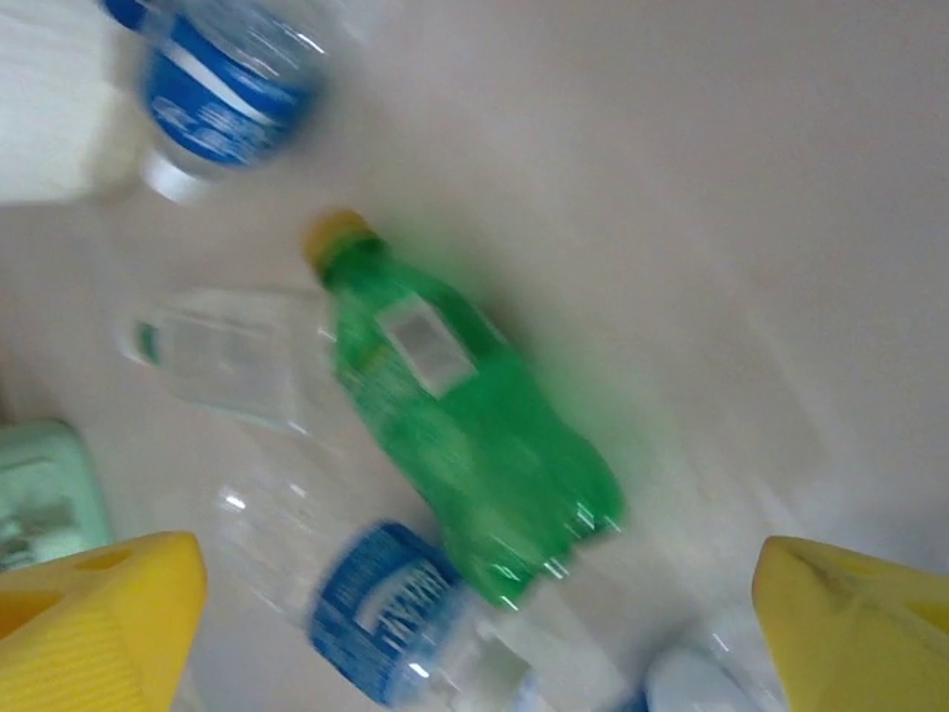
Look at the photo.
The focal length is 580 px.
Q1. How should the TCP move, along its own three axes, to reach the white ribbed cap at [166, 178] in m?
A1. Left 0.146 meters, up 0.025 meters and forward 0.208 meters.

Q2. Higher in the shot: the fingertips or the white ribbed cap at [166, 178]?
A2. The white ribbed cap at [166, 178].

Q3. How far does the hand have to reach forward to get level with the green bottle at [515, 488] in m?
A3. Roughly 0.075 meters.

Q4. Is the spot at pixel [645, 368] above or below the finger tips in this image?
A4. Above.

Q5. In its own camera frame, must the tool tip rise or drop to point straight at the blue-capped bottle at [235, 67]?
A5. Up.

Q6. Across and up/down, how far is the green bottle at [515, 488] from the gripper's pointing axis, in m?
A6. Right 0.011 meters and down 0.046 meters.

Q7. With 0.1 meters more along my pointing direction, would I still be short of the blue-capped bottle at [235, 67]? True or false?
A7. True.

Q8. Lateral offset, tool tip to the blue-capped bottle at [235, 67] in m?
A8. Left 0.093 meters.

